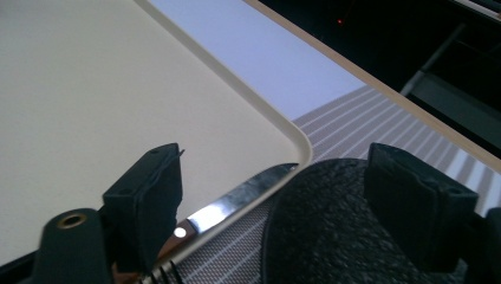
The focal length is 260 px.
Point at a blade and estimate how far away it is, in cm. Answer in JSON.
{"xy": [209, 215], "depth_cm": 16.9}
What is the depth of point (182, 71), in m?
0.28
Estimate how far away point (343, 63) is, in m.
0.47
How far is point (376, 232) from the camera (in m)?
0.19
